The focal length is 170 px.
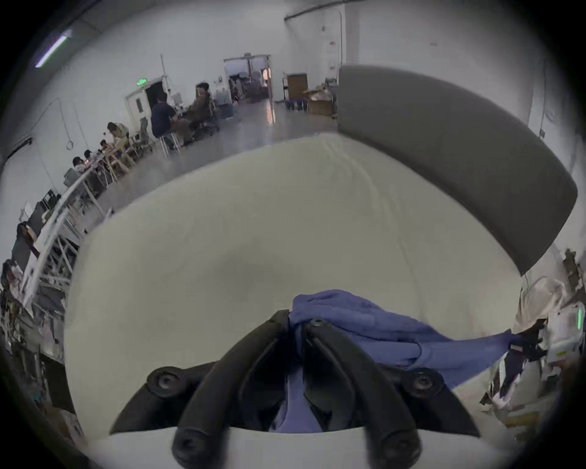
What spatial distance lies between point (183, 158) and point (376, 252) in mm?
3242

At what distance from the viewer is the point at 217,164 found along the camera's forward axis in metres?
0.877

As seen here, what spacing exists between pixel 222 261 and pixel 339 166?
2.133 feet

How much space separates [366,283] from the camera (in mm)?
398

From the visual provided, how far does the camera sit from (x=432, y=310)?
0.325m

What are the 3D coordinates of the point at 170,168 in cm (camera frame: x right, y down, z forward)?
(-203.5, -111.0, 227.7)

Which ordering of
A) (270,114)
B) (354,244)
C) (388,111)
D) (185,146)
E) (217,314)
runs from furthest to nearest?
(270,114)
(185,146)
(388,111)
(354,244)
(217,314)

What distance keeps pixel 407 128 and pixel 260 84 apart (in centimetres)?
668.8

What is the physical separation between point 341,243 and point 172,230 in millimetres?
599

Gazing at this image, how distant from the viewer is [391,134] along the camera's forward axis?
749mm

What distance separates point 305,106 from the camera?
4183mm

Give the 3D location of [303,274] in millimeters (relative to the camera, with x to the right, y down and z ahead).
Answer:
(25, 99, 426)

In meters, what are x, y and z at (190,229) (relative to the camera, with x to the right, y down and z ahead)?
(-0.367, -0.019, 0.551)

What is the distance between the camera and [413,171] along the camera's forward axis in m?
0.740

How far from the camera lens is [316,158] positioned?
0.828 meters

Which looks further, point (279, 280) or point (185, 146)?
point (185, 146)

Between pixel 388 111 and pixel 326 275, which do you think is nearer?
pixel 326 275

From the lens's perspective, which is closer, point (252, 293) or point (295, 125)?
point (252, 293)

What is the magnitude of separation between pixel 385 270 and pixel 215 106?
590.3 centimetres

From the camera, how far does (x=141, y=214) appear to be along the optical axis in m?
0.644

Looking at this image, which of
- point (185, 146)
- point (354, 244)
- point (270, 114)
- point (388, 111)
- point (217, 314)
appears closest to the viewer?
point (217, 314)

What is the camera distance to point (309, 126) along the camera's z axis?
3028 millimetres

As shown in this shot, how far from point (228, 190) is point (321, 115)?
13.665 ft
